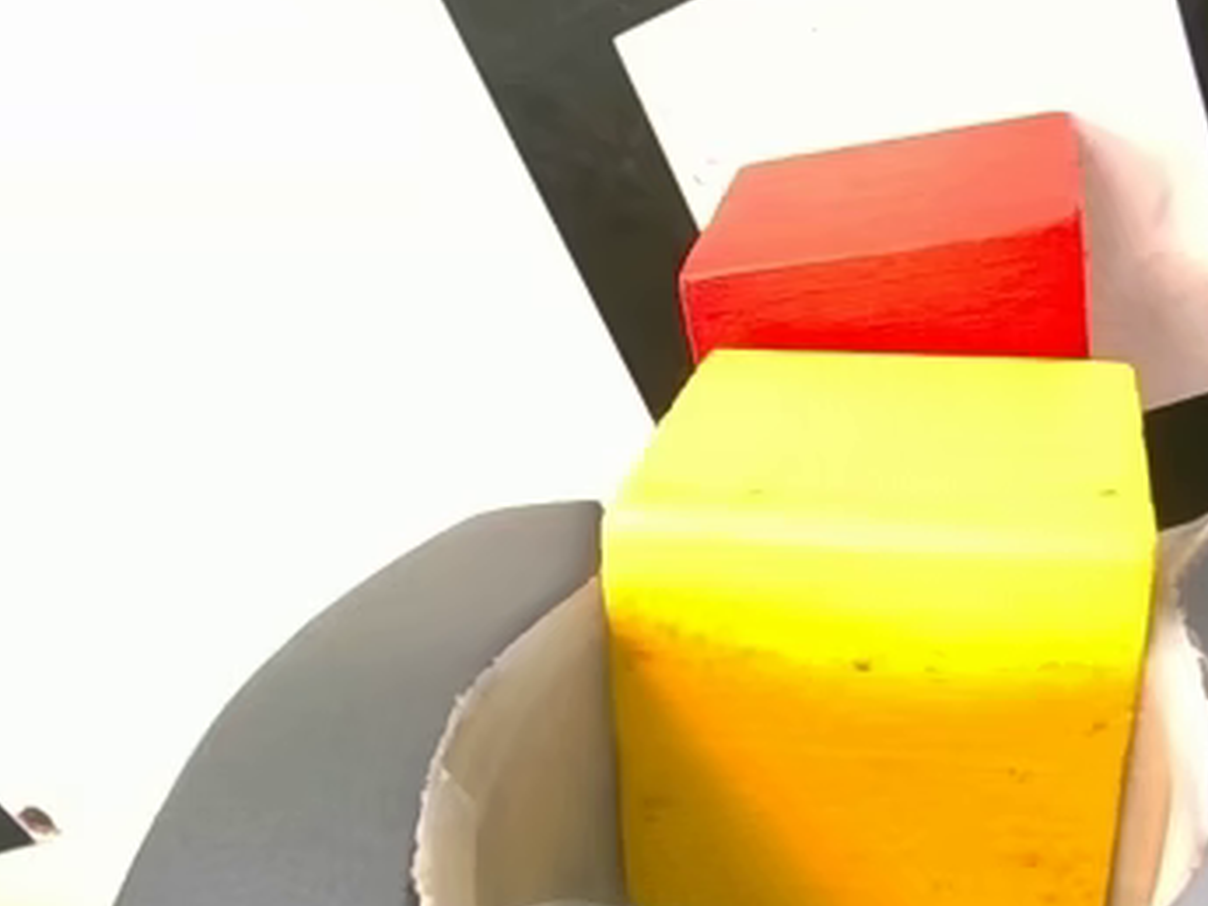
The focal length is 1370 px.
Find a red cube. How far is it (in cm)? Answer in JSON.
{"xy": [919, 243], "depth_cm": 13.4}
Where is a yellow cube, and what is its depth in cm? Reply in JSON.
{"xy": [880, 557], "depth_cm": 9.4}
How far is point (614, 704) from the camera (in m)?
0.105
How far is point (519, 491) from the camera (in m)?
0.209
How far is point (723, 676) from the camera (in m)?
0.101
